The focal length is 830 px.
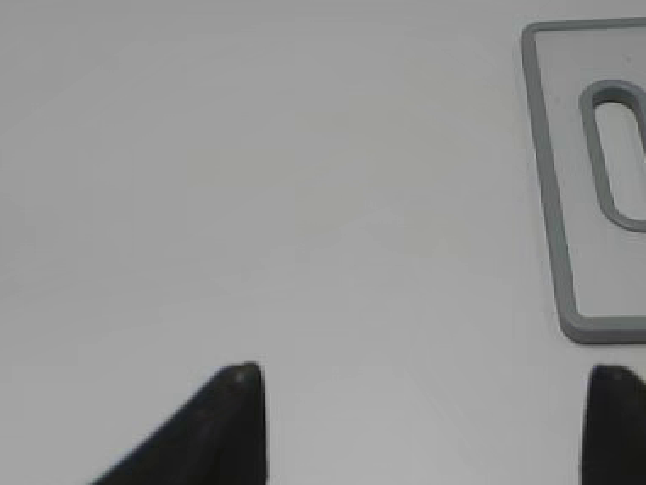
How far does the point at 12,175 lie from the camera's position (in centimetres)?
49.7

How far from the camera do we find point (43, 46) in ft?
1.87

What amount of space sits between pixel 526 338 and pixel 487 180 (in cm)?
10.0

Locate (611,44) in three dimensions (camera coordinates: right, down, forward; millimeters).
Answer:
(175, -120, 490)

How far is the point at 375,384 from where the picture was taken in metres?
0.38

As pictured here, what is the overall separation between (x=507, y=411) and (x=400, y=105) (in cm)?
20.4

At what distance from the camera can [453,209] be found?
43.5 cm

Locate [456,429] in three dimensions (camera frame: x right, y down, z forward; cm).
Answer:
(5.8, 8.1, 36.0)

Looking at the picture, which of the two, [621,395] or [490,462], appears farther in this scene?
[490,462]

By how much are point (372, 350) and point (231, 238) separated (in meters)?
0.10

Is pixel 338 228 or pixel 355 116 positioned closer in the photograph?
pixel 338 228

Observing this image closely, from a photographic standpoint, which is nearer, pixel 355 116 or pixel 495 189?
pixel 495 189

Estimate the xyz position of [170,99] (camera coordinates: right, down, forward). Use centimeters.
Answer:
(-9.3, -8.8, 52.0)

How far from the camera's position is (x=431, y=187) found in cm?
44.7

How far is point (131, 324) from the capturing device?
16.52 inches

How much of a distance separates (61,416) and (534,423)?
21.1 cm

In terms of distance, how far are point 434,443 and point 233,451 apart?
0.27m

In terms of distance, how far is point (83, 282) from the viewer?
440 mm

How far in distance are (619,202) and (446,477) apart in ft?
0.56

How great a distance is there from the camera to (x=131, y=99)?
52.5 centimetres

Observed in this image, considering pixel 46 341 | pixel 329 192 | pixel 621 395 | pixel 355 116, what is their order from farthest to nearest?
1. pixel 355 116
2. pixel 329 192
3. pixel 46 341
4. pixel 621 395

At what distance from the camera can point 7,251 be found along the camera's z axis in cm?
46.1

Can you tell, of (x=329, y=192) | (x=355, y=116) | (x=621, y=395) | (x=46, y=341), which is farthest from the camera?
(x=355, y=116)
